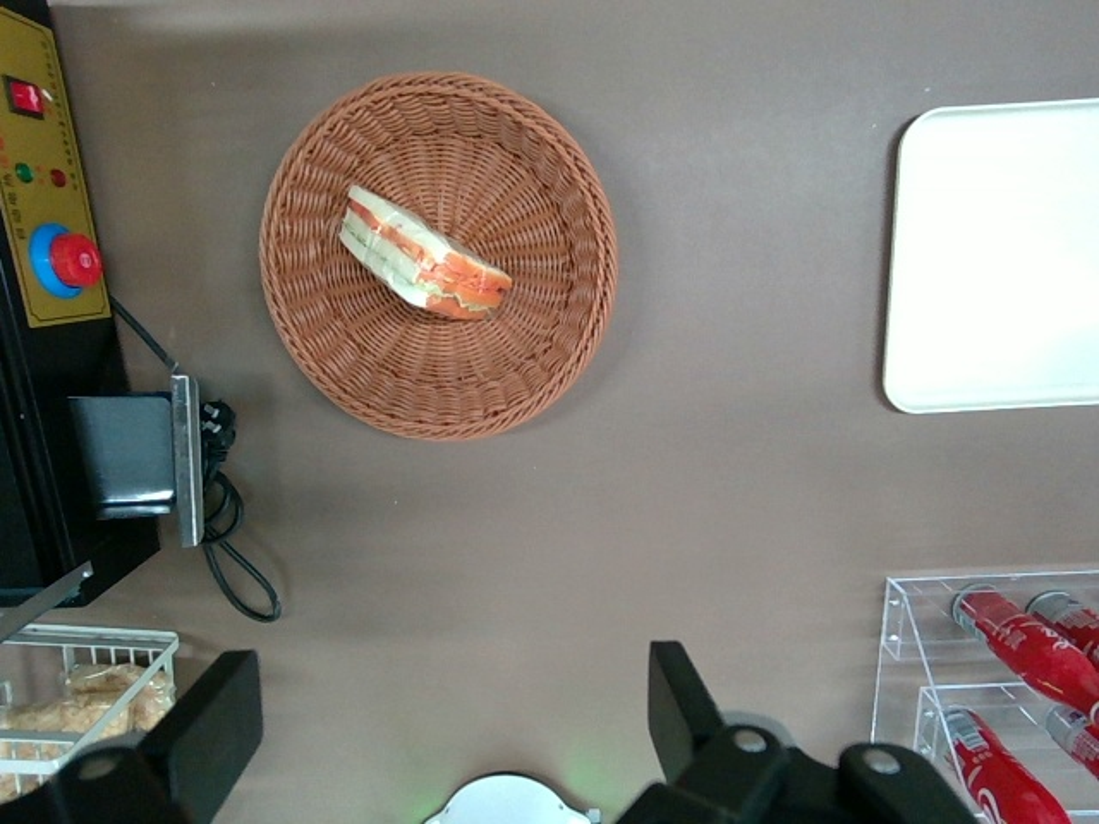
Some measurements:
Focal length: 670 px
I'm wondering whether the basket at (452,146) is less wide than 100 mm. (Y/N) N.
